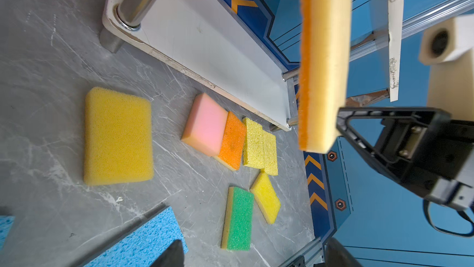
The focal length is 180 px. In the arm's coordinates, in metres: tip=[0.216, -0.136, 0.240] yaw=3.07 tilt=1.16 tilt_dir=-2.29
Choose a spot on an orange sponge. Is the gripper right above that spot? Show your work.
Orange sponge: at (230, 156)
Spot straight below the gripper: (96, 232)
Offset right in the image ≈ 0.200 m
Offset up in the image ≈ 0.135 m
Image right, in the arm's axes = (cos(yaw), sin(yaw)) = (cos(3.07), sin(3.07)) = (-0.997, 0.072)
Image up, in the arm's axes = (-sin(yaw), cos(yaw)) = (-0.072, -0.997)
Move = offset right × image right + offset up × image up = 0.200 × (-0.997, 0.072) + 0.135 × (-0.072, -0.997) = (-0.209, -0.120) m
Target = tip + move = (0.216, -0.136) + (-0.209, -0.120) = (0.007, -0.256) m
Distance to move = √((-0.209)² + (-0.120)²) = 0.241 m
Lined up (within 0.02 m)? 0.241 ≥ 0.02, so no
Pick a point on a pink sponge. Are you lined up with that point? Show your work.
Pink sponge: at (203, 135)
Spot straight below the gripper: (96, 232)
Offset right in the image ≈ 0.115 m
Offset up in the image ≈ 0.150 m
Image right, in the arm's axes = (cos(yaw), sin(yaw)) = (cos(3.07), sin(3.07)) = (-0.997, 0.072)
Image up, in the arm's axes = (-sin(yaw), cos(yaw)) = (-0.072, -0.997)
Move = offset right × image right + offset up × image up = 0.115 × (-0.997, 0.072) + 0.150 × (-0.072, -0.997) = (-0.125, -0.141) m
Target = tip + move = (0.216, -0.136) + (-0.125, -0.141) = (0.091, -0.277) m
Distance to move = √((-0.125)² + (-0.141)²) = 0.188 m
Lined up (within 0.02 m)? 0.188 ≥ 0.02, so no
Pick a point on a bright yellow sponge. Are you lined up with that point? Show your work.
Bright yellow sponge: at (254, 144)
Spot straight below the gripper: (96, 232)
Offset right in the image ≈ 0.291 m
Offset up in the image ≈ 0.187 m
Image right, in the arm's axes = (cos(yaw), sin(yaw)) = (cos(3.07), sin(3.07)) = (-0.997, 0.072)
Image up, in the arm's axes = (-sin(yaw), cos(yaw)) = (-0.072, -0.997)
Move = offset right × image right + offset up × image up = 0.291 × (-0.997, 0.072) + 0.187 × (-0.072, -0.997) = (-0.304, -0.165) m
Target = tip + move = (0.216, -0.136) + (-0.304, -0.165) = (-0.088, -0.301) m
Distance to move = √((-0.304)² + (-0.165)²) = 0.346 m
Lined up (within 0.02 m)? 0.346 ≥ 0.02, so no
